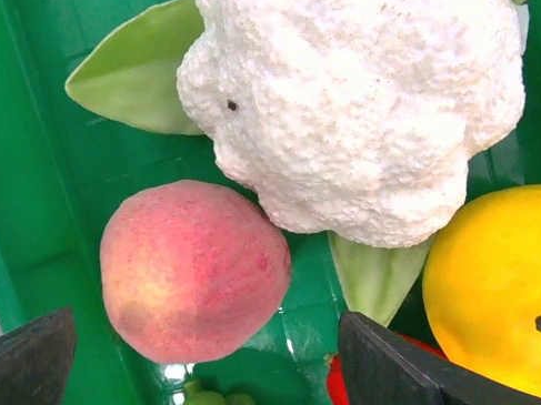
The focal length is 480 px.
- If the image is read out row by row starting from the top, is the green leaf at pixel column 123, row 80 reached after the peach?
- No.
- If rows were numbered upward starting from the bottom edge, which of the green leaf or the peach would be in a lower-numbered row?
- The peach.
- Should the operator aim the camera further left or right to frame the green leaf in the middle?
- Left.
